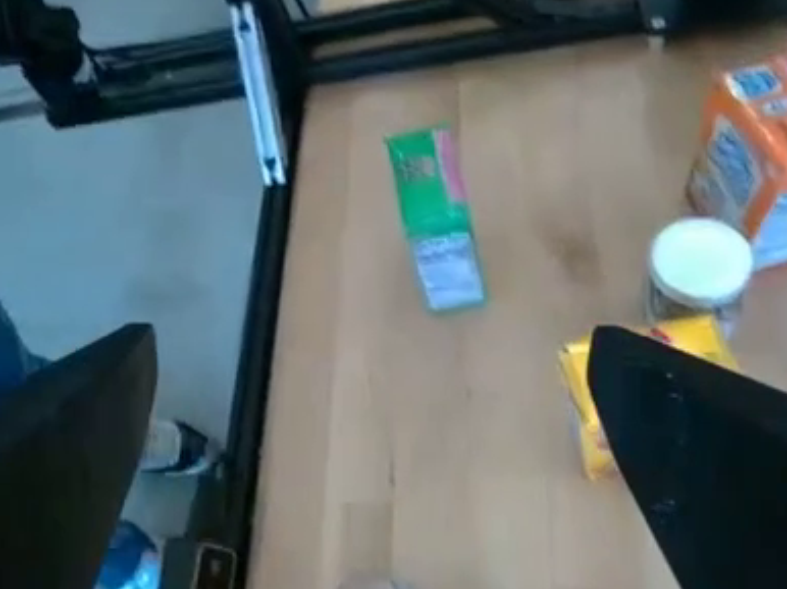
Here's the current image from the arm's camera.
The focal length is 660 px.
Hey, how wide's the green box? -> 3.9 centimeters
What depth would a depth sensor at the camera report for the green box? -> 37.4 centimeters
